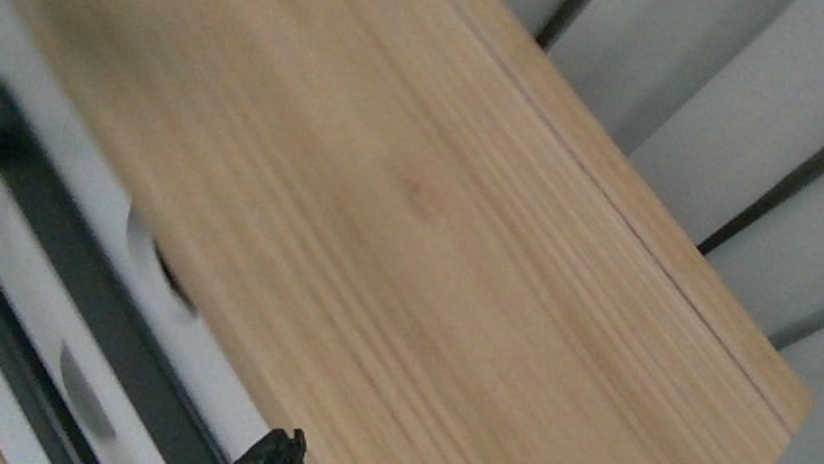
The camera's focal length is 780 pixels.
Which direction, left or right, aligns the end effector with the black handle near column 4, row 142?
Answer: Left.
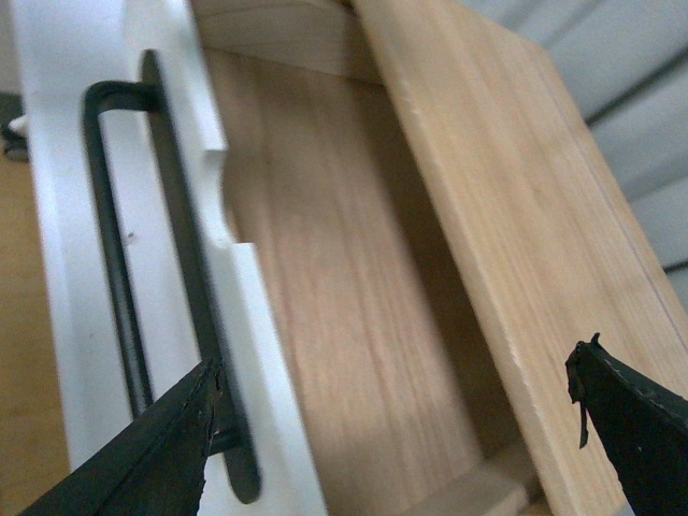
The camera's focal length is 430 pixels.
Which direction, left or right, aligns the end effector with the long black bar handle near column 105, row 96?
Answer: Left.
